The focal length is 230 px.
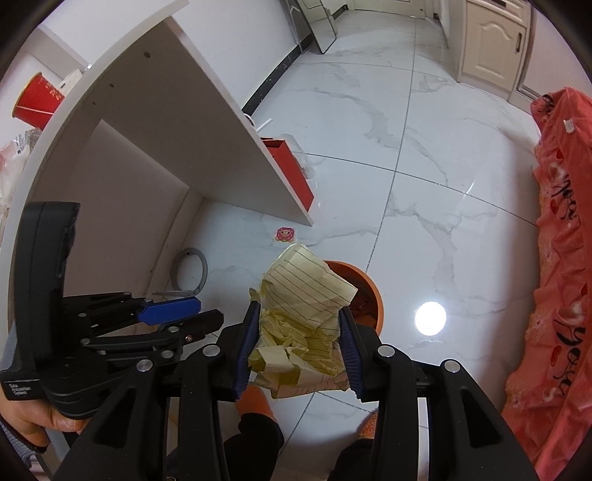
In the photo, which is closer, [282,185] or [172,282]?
[282,185]

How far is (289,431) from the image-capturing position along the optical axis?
0.586 m

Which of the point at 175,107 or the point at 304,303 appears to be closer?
the point at 304,303

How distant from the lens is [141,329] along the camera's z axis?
813 mm

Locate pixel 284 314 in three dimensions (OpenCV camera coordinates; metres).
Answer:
(-0.005, 0.030, 0.105)

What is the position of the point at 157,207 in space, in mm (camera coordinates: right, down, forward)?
(-551, -173, 781)

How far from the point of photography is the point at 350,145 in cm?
81.8

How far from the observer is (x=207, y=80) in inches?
9.44

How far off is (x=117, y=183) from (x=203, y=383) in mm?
846

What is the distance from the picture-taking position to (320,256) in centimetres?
73.4

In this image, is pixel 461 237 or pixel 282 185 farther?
pixel 461 237

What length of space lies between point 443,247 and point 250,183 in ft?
2.015

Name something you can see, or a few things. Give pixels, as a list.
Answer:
- orange bin (373, 300)

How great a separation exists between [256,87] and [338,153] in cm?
68.9

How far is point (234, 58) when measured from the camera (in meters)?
0.805

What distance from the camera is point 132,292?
0.766 m

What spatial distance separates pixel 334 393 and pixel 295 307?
648 millimetres

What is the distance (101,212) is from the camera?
22.31 inches
